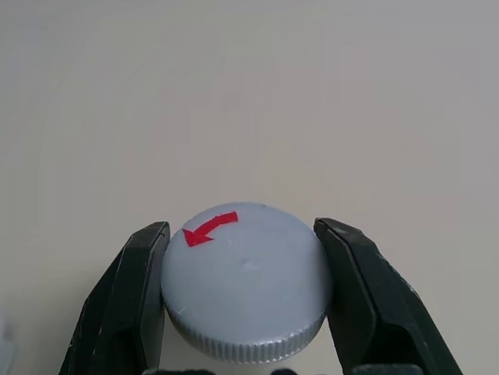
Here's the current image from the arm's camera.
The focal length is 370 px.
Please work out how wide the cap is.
47 millimetres
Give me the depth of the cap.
100 millimetres
